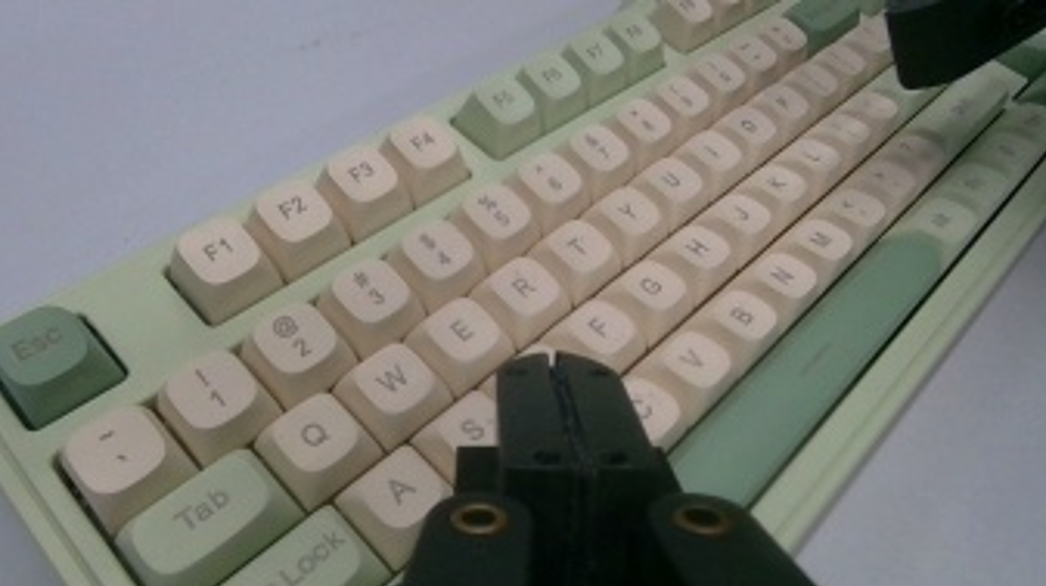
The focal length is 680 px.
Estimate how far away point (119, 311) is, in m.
0.141
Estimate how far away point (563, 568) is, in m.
0.076
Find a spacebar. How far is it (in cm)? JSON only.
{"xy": [740, 448], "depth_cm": 13.7}
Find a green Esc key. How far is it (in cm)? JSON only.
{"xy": [54, 364], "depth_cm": 12.3}
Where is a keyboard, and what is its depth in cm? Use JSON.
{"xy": [687, 209], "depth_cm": 17.5}
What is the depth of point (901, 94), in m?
0.212
